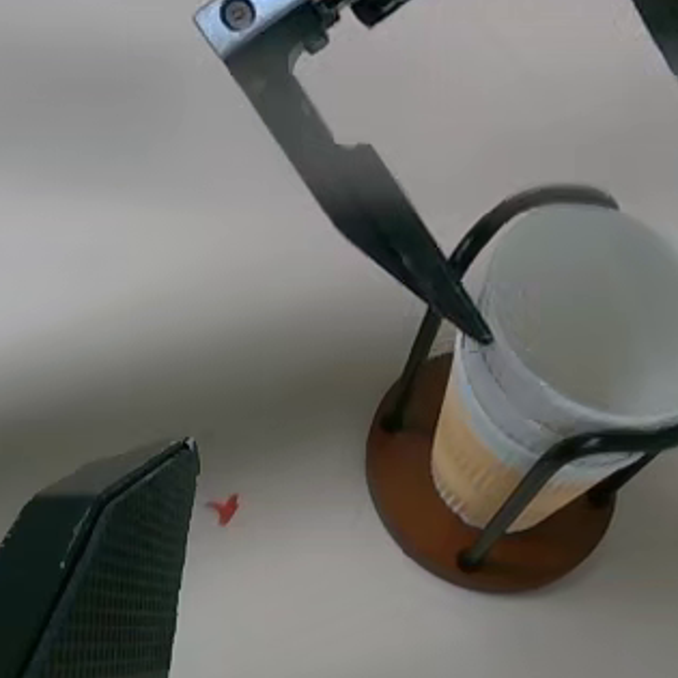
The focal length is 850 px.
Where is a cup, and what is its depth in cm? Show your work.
Position in the image: (629, 287)
Endpoints: (496, 242), (594, 429)
Span in pixels = √((594 − 496)² + (429 − 242)²) = 211 px
Actual span ≈ 6.2 cm
Depth = focal length × actual span / span in pixels = 850 × 6.2 / 211 = 25.0 cm
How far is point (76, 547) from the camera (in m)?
0.070
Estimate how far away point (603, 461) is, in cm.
24.7
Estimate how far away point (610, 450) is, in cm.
23.6
